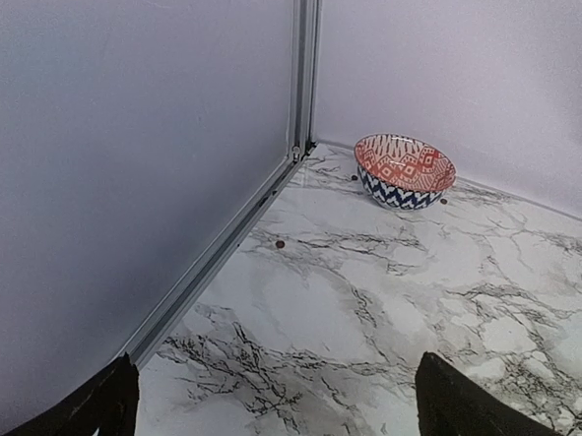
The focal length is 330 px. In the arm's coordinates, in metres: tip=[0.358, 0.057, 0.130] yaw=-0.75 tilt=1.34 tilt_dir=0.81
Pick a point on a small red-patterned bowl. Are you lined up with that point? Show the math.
Small red-patterned bowl: pixel (405, 170)
Where the gripper would land, going straight down: below the picture
Error right in the picture ~ 0.161 m
Error up in the picture ~ 0.284 m
Picture right, in the arm's axes = (cos(yaw), sin(yaw)) = (cos(-0.75), sin(-0.75)) = (0.732, -0.682)
Picture up, in the arm's axes = (-sin(yaw), cos(yaw)) = (0.682, 0.732)
Move = error right * picture right + error up * picture up = 0.161 * (0.732, -0.682) + 0.284 * (0.682, 0.732) = (0.312, 0.098) m
New position = tip + move = (0.358, 0.057) + (0.312, 0.098) = (0.670, 0.155) m
Distance to move = sqrt(0.312**2 + 0.098**2) = 0.327 m
Lined up (within 0.02 m)? 0.327 >= 0.02, so no
